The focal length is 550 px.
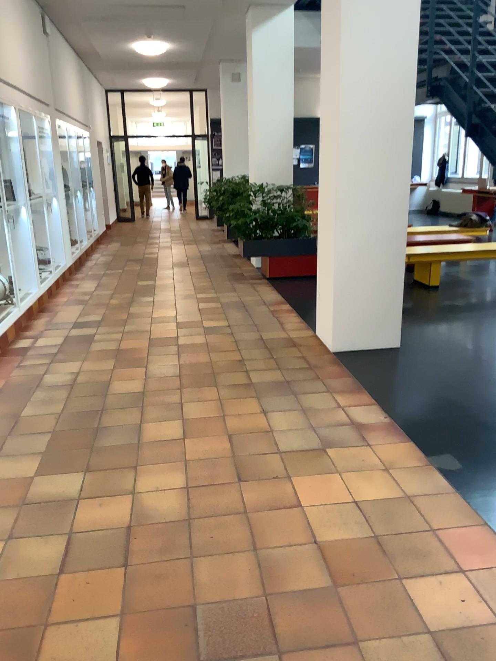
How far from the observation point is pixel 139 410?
3471 mm

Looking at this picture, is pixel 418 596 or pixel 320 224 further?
pixel 320 224

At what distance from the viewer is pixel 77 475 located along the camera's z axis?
9.06 ft

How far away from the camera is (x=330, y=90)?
399cm

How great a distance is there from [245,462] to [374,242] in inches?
87.7

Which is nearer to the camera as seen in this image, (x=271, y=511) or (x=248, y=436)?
(x=271, y=511)

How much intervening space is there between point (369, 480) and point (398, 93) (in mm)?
2832

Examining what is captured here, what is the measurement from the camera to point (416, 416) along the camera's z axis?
335 centimetres

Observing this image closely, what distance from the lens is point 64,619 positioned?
1.88 m

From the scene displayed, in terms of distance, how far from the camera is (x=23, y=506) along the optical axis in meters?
2.52

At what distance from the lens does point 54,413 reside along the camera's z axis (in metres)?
3.49

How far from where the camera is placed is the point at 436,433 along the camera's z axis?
3.11m

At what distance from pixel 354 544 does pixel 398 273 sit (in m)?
2.70

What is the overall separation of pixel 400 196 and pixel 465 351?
1.33m

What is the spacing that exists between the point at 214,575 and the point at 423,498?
1.04 m

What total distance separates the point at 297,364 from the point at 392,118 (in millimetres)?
1965

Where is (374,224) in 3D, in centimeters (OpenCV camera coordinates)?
(99, -77, 427)

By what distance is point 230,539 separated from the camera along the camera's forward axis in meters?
2.26

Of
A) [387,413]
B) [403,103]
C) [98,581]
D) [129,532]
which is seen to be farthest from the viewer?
[403,103]

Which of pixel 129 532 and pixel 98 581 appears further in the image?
pixel 129 532

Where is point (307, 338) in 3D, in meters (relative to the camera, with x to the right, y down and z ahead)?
(0.53, 0.13, 4.85)

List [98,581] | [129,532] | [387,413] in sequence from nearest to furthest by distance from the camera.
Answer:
[98,581], [129,532], [387,413]

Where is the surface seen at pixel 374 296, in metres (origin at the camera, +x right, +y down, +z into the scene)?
(1.03, -0.21, 4.44)
